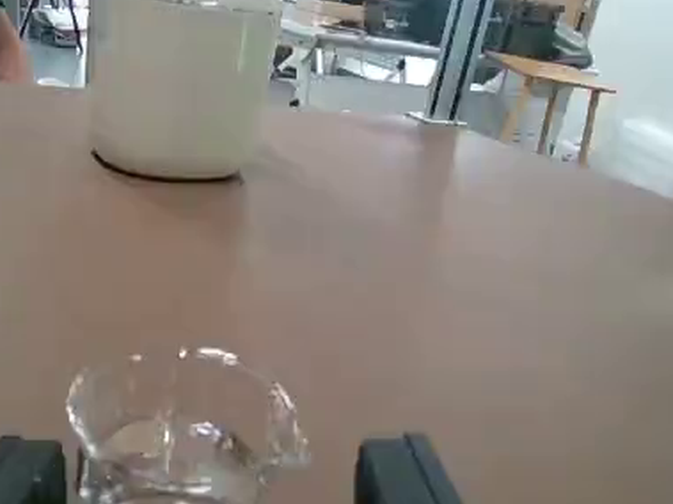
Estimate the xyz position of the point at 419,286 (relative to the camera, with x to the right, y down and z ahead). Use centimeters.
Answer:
(4.6, 1.9, 39.6)

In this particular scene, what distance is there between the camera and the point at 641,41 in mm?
3753

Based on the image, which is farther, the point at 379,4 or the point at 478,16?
the point at 379,4

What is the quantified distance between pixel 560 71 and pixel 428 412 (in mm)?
3159

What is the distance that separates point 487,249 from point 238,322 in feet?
0.746

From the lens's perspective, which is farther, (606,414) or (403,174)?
(403,174)

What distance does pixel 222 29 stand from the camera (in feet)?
1.455

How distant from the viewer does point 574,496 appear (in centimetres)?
25.0

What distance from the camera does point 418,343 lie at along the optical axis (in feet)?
1.090

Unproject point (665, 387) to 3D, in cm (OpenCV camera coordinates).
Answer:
(15.5, 6.4, 34.5)

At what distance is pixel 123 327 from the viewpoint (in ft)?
0.941

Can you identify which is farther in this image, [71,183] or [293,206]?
[293,206]

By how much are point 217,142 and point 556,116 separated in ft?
10.878

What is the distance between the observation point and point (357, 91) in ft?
9.376

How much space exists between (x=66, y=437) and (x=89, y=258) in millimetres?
142

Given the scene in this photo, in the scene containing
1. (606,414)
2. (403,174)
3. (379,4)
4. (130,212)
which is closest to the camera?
(606,414)

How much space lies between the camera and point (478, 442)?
0.267m

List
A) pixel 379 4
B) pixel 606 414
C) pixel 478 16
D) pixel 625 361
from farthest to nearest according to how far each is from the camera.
1. pixel 379 4
2. pixel 478 16
3. pixel 625 361
4. pixel 606 414

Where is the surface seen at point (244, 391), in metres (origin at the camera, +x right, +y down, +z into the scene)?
(-0.022, 0.033, 0.163)

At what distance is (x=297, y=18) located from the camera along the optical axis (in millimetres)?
2649

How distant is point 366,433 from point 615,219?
1.501ft

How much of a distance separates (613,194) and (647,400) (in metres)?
0.445

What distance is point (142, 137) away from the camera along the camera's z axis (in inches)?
18.29
